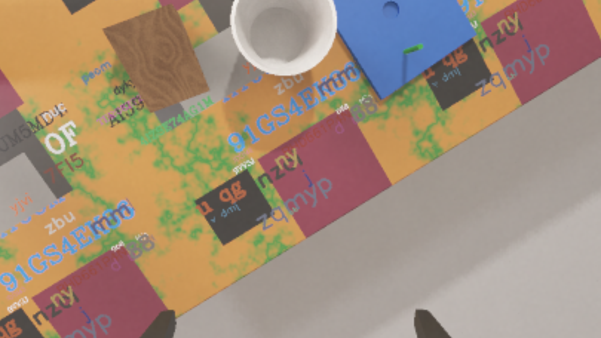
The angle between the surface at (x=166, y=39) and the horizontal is 37°.
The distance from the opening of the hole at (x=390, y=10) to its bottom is 5 millimetres.
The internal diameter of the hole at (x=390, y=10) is 17 millimetres.
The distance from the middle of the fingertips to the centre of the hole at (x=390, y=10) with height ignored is 199 millimetres.
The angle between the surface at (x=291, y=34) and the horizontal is 0°.
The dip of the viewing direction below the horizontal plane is 81°.
